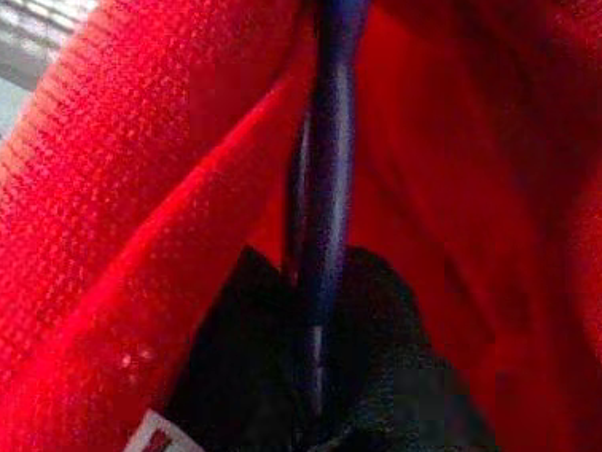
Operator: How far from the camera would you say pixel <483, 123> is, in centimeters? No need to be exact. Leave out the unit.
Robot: 10
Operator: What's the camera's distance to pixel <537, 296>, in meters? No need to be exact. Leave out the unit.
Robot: 0.11
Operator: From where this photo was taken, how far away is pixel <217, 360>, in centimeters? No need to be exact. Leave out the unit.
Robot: 6
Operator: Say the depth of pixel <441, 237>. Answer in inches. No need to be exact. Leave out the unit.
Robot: 5
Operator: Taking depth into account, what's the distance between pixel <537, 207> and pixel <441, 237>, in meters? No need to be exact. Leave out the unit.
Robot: 0.02
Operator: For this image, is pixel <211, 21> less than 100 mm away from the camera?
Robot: Yes
